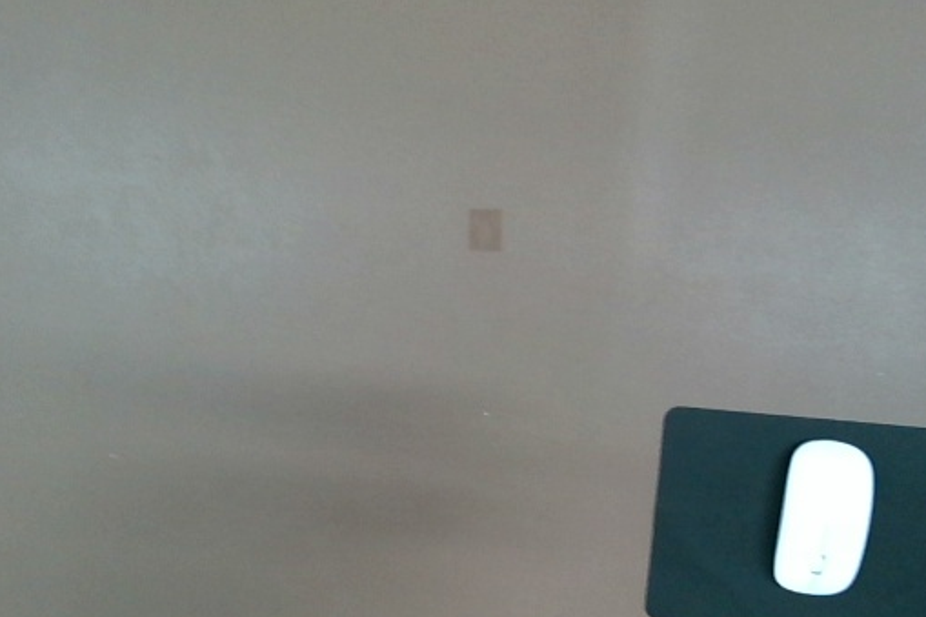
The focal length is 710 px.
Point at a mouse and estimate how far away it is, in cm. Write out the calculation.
Position in the image: (826, 517)
Endpoints: (813, 594), (838, 441)
Size in the image = √((838 − 813)² + (594 − 441)²) = 155 px
Real size ≈ 11.3 cm
Depth = focal length × real size / size in the image = 710 × 11.3 / 155 = 51.8 cm
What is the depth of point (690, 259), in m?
0.498
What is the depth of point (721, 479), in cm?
51.5
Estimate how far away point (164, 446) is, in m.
0.552
